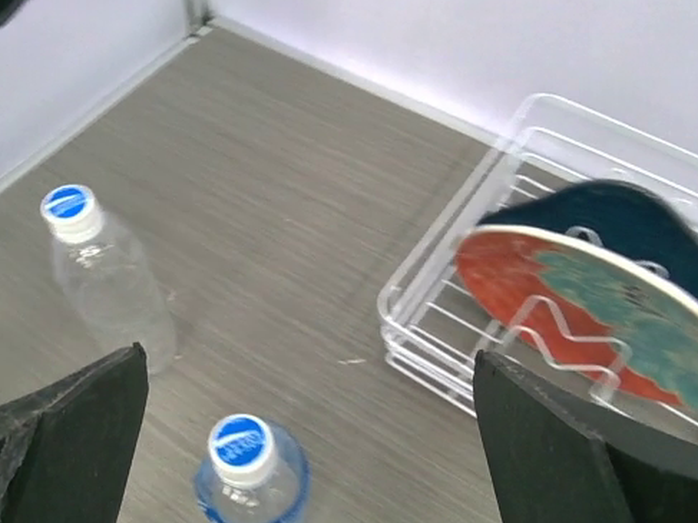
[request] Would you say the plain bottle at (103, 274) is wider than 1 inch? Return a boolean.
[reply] True
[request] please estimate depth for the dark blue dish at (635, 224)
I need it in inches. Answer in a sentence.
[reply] The camera sees the dark blue dish at (635, 224) at a depth of 17.4 inches.
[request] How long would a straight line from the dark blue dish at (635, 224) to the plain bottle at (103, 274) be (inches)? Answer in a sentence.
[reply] The estimated distance from the plain bottle at (103, 274) to the dark blue dish at (635, 224) is 15.9 inches.
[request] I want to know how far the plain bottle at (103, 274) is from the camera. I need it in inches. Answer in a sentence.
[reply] From the lens, the plain bottle at (103, 274) is about 14.7 inches away.
